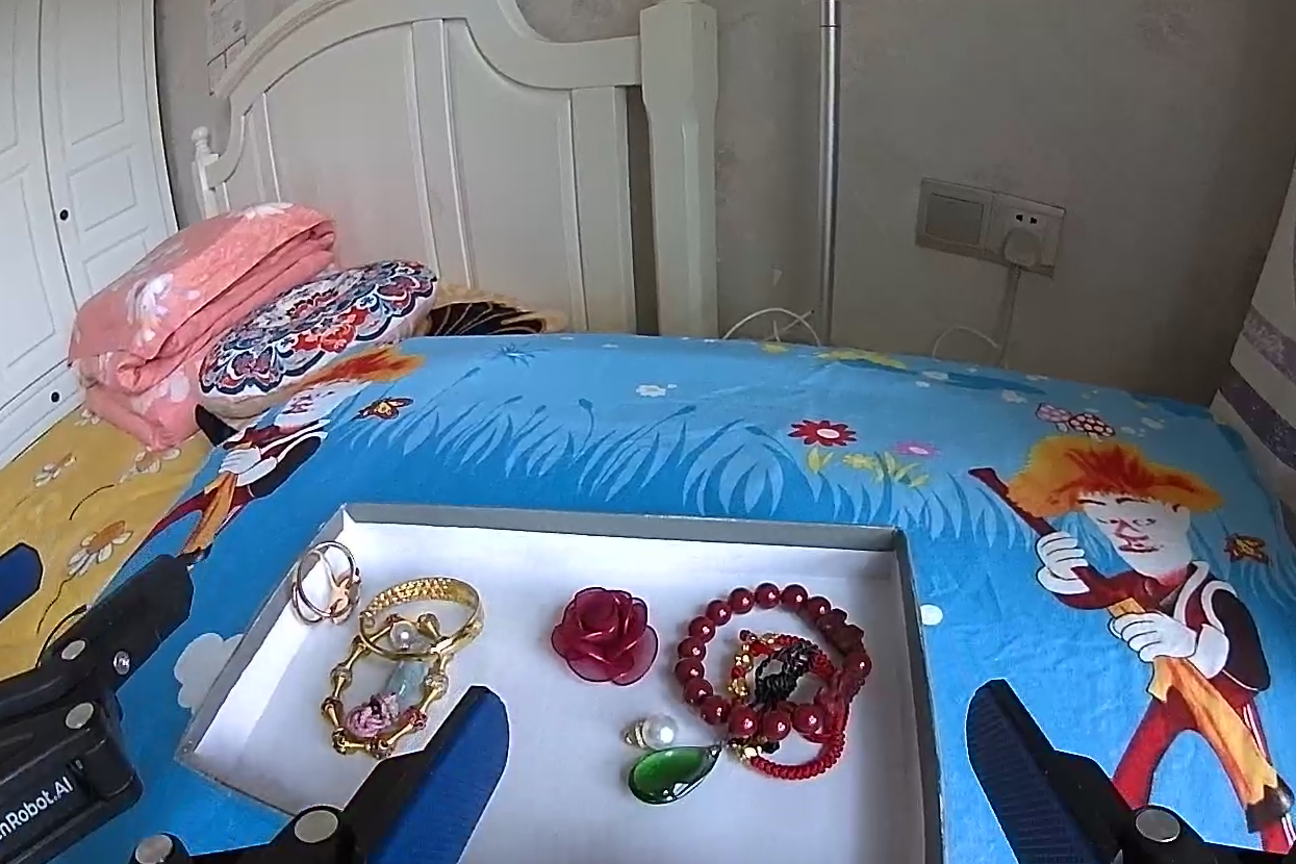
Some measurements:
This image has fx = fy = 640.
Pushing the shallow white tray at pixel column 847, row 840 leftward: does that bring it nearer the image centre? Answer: Yes
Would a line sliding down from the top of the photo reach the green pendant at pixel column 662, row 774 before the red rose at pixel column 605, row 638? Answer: No
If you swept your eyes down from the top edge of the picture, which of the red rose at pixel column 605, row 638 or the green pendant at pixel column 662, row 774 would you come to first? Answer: The red rose
